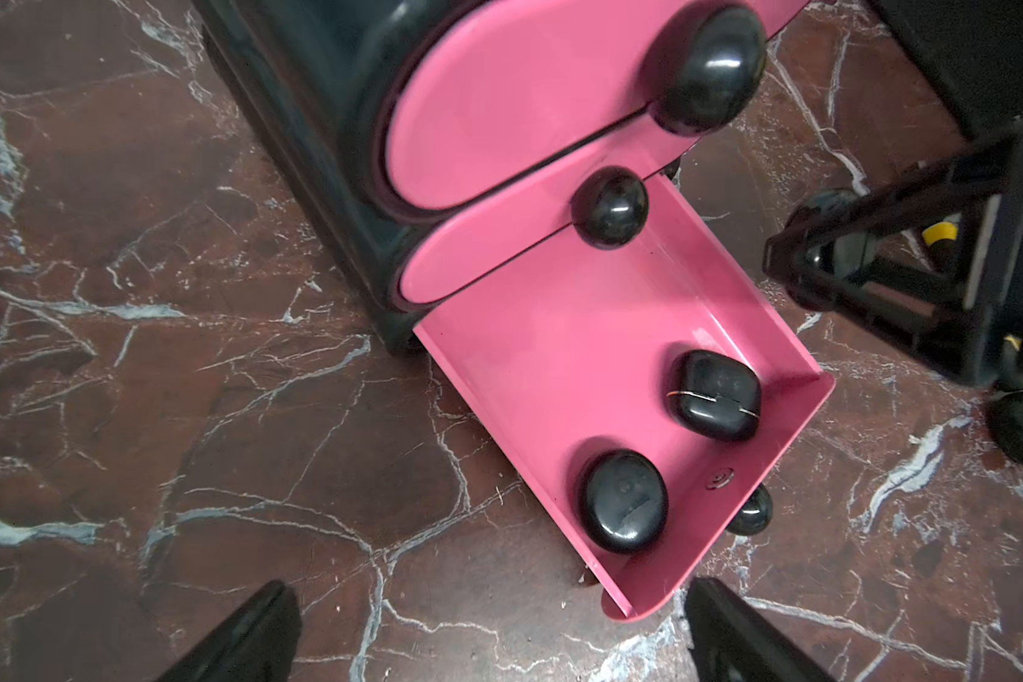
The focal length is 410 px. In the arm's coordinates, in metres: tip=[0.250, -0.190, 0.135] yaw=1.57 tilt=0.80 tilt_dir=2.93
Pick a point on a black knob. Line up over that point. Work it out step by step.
Black knob: at (611, 204)
Where the gripper would land: (443, 545)
Gap right in the picture ≈ 0.052 m
Gap up in the picture ≈ 0.121 m
Picture right, in the arm's axes = (cos(yaw), sin(yaw)) = (cos(1.57), sin(1.57)) = (0.001, 1.000)
Picture up, in the arm's axes = (-sin(yaw), cos(yaw)) = (-1.000, 0.001)
Move = gap right * picture right + gap up * picture up = 0.052 * (0.001, 1.000) + 0.121 * (-1.000, 0.001) = (-0.121, 0.052) m
Target = tip + move = (0.250, -0.190) + (-0.121, 0.052) = (0.129, -0.138) m
Distance to move = sqrt((-0.121)^2 + 0.052^2) = 0.132 m
Lined up before the move (within 0.02 m)? 0.132 >= 0.02, so no
